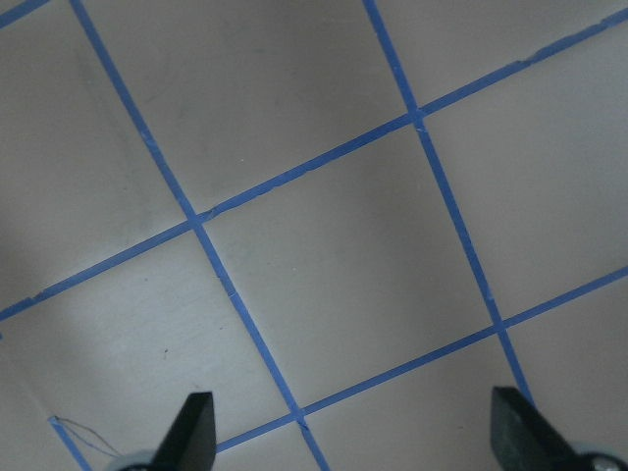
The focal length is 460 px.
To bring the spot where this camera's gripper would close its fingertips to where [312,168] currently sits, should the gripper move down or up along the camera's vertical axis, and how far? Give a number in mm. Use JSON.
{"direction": "up", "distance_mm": 123}

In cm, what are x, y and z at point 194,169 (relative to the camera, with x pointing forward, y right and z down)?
(44.5, -11.8, -6.5)

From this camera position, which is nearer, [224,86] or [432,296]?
[224,86]

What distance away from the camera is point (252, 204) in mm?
454

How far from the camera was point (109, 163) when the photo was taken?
1.449ft

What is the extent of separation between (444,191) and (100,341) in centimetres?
39.1

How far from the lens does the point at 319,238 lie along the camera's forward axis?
46.3cm

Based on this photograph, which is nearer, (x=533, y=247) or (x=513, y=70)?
(x=513, y=70)

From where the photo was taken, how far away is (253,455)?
519 mm

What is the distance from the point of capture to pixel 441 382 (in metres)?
0.50

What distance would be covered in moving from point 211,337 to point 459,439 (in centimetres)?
30.3

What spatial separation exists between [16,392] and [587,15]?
2.280ft

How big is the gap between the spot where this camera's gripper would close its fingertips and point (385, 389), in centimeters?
36.5

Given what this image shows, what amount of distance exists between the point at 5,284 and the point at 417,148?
44.0 centimetres

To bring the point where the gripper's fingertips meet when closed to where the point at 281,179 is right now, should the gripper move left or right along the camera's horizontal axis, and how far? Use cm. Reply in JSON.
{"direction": "left", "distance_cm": 4.6}

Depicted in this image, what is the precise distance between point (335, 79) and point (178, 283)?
25.6 cm

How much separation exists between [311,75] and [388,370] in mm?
316

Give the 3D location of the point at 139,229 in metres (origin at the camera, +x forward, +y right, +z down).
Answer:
(0.457, -0.176, -0.006)

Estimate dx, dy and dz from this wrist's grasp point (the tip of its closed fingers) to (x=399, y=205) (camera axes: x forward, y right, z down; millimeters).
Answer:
(297, 72, -88)

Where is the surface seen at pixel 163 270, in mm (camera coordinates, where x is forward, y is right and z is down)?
(467, -156, 36)

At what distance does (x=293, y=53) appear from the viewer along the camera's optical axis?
0.42 m

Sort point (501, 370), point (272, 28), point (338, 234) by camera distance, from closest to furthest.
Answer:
point (272, 28) < point (338, 234) < point (501, 370)

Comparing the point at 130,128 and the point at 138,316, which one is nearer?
the point at 130,128

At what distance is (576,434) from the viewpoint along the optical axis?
0.52m

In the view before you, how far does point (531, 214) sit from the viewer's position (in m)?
0.46

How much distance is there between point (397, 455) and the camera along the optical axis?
522 millimetres

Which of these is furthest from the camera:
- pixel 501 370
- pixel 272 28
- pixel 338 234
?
pixel 501 370
